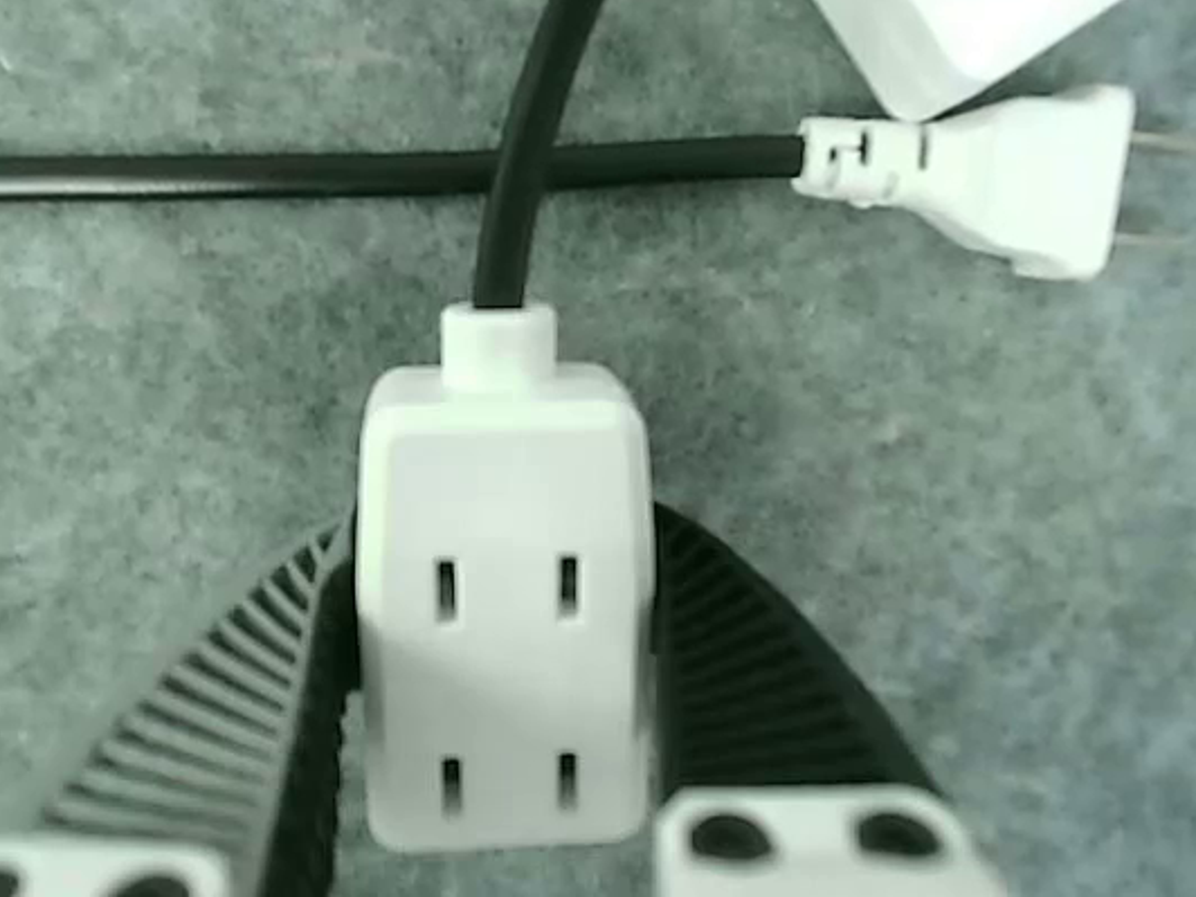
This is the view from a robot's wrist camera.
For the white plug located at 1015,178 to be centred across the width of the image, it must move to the left.
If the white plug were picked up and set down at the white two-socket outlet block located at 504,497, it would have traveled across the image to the left.
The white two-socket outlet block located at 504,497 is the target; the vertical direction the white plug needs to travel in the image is down.
